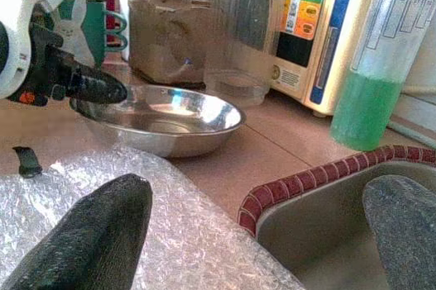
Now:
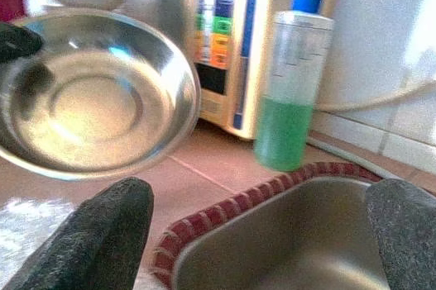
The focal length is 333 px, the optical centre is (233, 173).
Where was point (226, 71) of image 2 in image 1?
[311, 42]
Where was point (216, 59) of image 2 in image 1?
[301, 29]
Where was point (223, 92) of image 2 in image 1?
[305, 64]
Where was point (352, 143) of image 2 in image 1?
[434, 129]
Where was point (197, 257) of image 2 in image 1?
[273, 223]
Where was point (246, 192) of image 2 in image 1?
[323, 167]
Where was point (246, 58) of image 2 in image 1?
[336, 28]
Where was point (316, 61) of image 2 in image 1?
[416, 34]
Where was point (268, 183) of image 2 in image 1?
[345, 160]
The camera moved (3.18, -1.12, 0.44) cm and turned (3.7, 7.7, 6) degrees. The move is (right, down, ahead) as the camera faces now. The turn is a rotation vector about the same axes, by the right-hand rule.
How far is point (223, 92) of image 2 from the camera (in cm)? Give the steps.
Match in image 1: (305, 64)
Lens distortion: small
Without the rotation = (305, 64) rotated by (-3.7, -7.7, -6) degrees = (248, 85)
Disparity in x = 248 - 223 = 25 px
Pixels from centre = 248 - 233 = 15 px
Depth = (focal length * move right - pixels from centre * move ahead) / disparity = (333 * 3.18 - 15 * 0.44) / 25 = (1058.94 - 6.6) / 25 = 1052.34 / 25 = 42.1 cm
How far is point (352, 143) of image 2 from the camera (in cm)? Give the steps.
Match in image 1: (434, 129)
Lens distortion: small
Without the rotation = (434, 129) rotated by (-3.7, -7.7, -6) degrees = (372, 136)
Disparity in x = 372 - 352 = 20 px
Pixels from centre = 372 - 233 = 139 px
Depth = (focal length * move right - pixels from centre * move ahead) / disparity = (333 * 3.18 - 139 * 0.44) / 20 = (1058.94 - 61.16) / 20 = 997.78 / 20 = 49.9 cm
